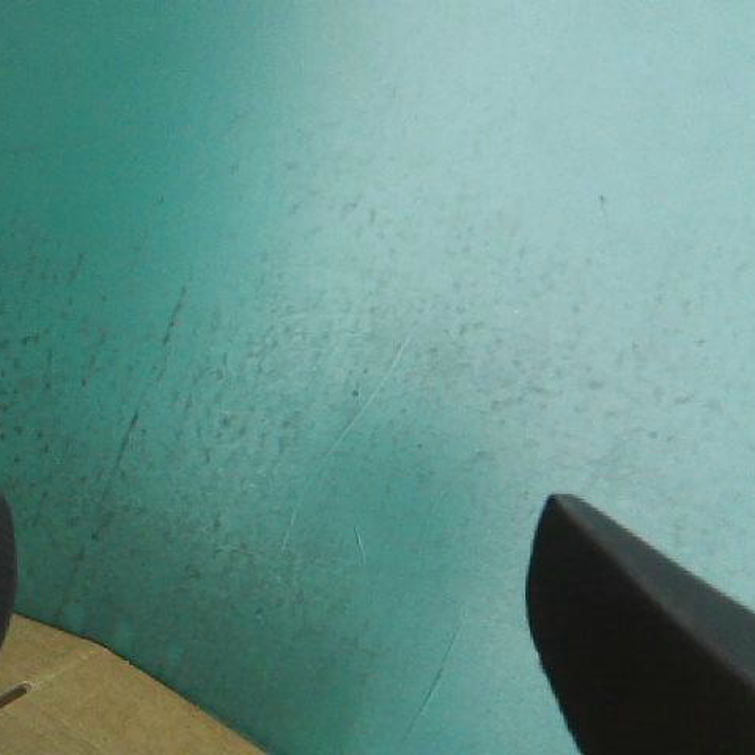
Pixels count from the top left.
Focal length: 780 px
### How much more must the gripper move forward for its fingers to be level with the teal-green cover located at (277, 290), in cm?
19.5 cm

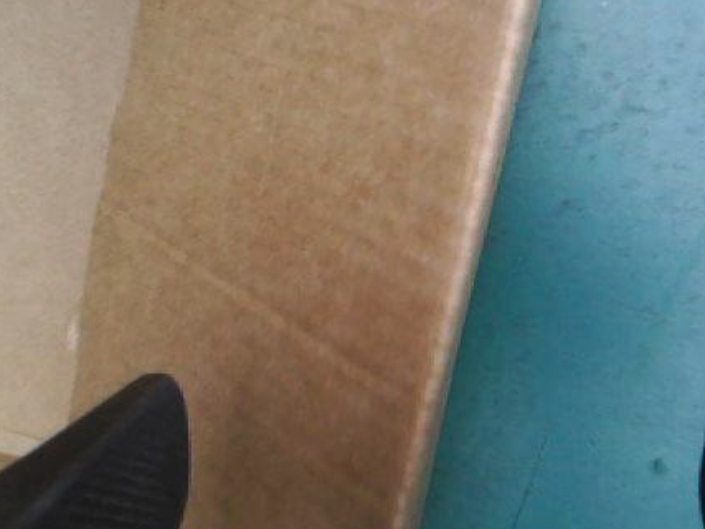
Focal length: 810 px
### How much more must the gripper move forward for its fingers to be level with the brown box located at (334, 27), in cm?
3.2 cm

